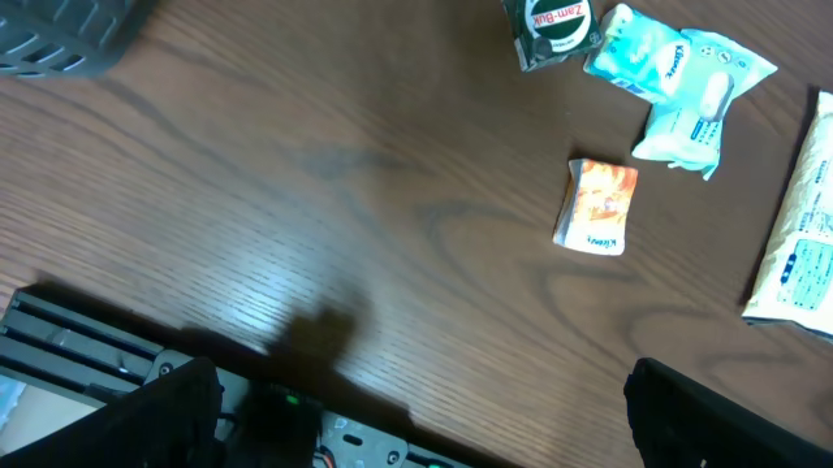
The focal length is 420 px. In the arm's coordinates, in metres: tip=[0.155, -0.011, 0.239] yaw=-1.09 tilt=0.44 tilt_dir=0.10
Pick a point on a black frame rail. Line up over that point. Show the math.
Black frame rail: at (78, 351)
Spot straight below the gripper: (364, 259)
Offset right in the image ≈ -0.204 m
Offset up in the image ≈ -0.065 m
Image right, in the arm's axes = (cos(yaw), sin(yaw)) = (cos(-1.09), sin(-1.09)) = (0.462, -0.887)
Image up, in the arm's axes = (-sin(yaw), cos(yaw)) = (0.887, 0.462)
Move = offset right × image right + offset up × image up = -0.204 × (0.462, -0.887) + (-0.065) × (0.887, 0.462) = (-0.152, 0.151) m
Target = tip + move = (0.155, -0.011) + (-0.152, 0.151) = (0.003, 0.140) m
Distance to move = √((-0.152)² + 0.151²) = 0.214 m
Lined up to begin with (within 0.02 m)? 0.214 ≥ 0.02, so no
